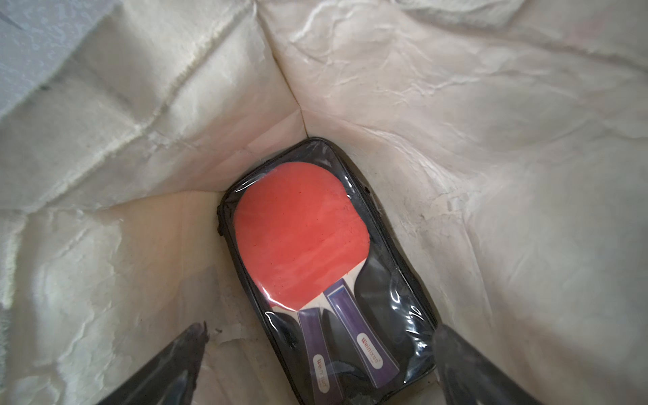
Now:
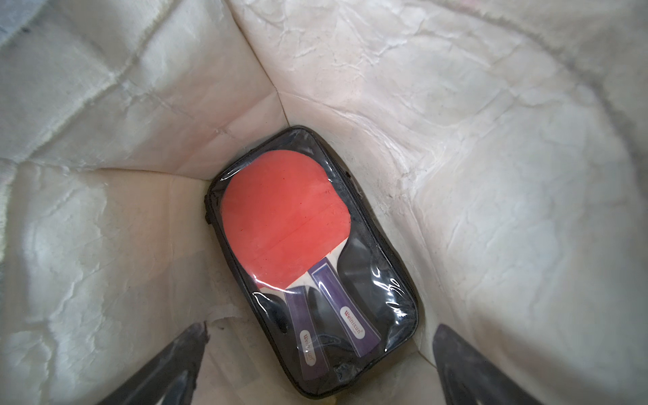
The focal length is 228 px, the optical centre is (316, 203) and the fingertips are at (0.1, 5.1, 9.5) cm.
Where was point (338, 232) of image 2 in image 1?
[357, 251]
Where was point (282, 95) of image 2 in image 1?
[305, 112]
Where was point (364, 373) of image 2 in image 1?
[381, 404]
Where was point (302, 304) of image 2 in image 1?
[316, 327]
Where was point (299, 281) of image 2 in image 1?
[314, 303]
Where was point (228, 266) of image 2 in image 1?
[240, 281]
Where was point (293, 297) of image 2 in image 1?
[307, 319]
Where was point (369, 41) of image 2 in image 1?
[427, 74]
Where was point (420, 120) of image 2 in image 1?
[473, 148]
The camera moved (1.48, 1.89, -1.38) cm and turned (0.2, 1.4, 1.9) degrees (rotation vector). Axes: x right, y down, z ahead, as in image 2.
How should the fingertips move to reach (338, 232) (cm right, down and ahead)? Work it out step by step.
In image 1: (357, 251)
Lens distortion: small
Corrected for the turn = (357, 251) rotated by (-0.2, -1.4, -1.9) degrees = (353, 250)
Shift in y = 250 - 232 = 18 px
Pixels from centre = 250 - 203 = 47 px
Depth = (focal length * move down - pixels from centre * move ahead) / shift = (228 * 1.89 - 47 * (-1.38)) / 18 = (430.92 - (-64.86)) / 18 = 495.78 / 18 = 27.5 cm
Right of the camera ~ 2.7 cm
Down from the camera ~ 3.3 cm
From the fingertips = (right, down, depth) - fingertips = (2.7, 3.3, 27.5) - (0.1, 5.1, 9.5) = (2.6, -1.8, 18.0) cm
If I closed now, would that point be between the fingertips? no
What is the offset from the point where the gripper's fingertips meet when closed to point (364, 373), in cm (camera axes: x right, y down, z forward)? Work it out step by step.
In image 1: (381, 404)
Lens distortion: small
Corrected for the turn = (381, 404) rotated by (-0.2, -1.4, -1.9) degrees = (382, 402)
Shift in y = 402 - 373 = 29 px
Pixels from centre = 402 - 203 = 199 px
Depth = (focal length * move down - pixels from centre * move ahead) / shift = (228 * 1.89 - 199 * (-1.38)) / 29 = (430.92 - (-274.62)) / 29 = 705.54 / 29 = 24.3 cm
Right of the camera ~ 5.1 cm
Down from the camera ~ 16.9 cm
From the fingertips = (right, down, depth) - fingertips = (5.1, 16.9, 24.3) - (0.1, 5.1, 9.5) = (5.0, 11.8, 14.8) cm
If I closed now, would that point be between the fingertips? no
